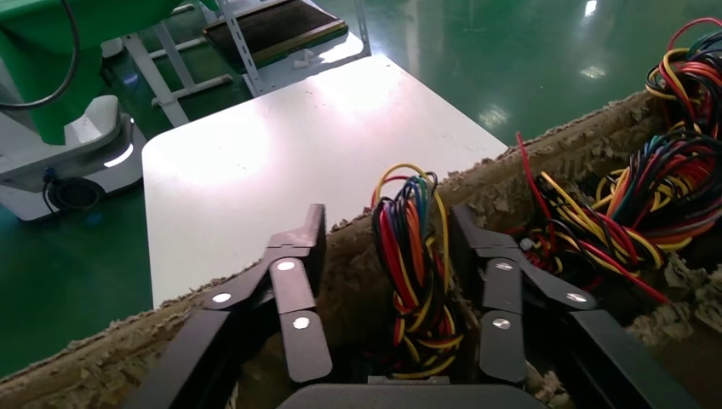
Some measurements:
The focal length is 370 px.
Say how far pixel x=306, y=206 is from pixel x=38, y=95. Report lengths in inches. 39.8 in.
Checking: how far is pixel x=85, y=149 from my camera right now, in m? 1.499 m.
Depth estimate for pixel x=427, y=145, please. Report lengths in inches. 25.8 in.
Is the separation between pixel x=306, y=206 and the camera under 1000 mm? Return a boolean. True
